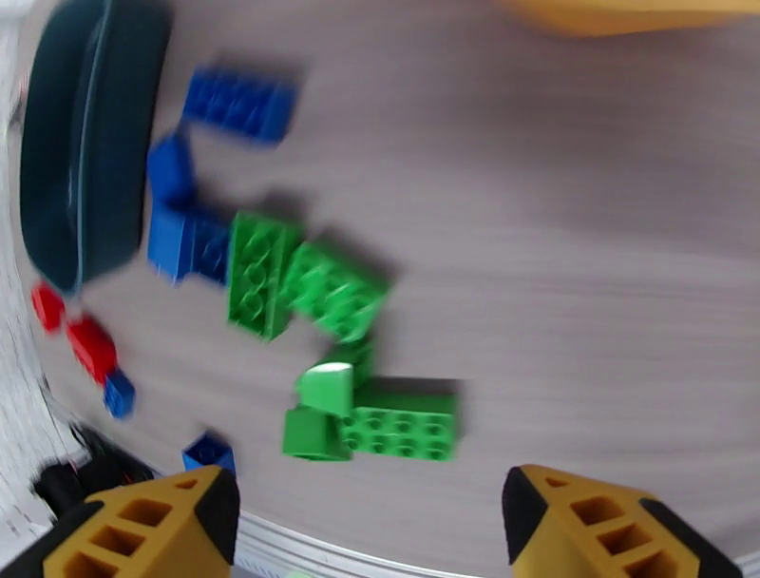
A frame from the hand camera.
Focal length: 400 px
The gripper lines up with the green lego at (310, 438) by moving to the left.
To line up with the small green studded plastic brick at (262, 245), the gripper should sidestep left.
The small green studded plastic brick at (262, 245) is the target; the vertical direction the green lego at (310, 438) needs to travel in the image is up.
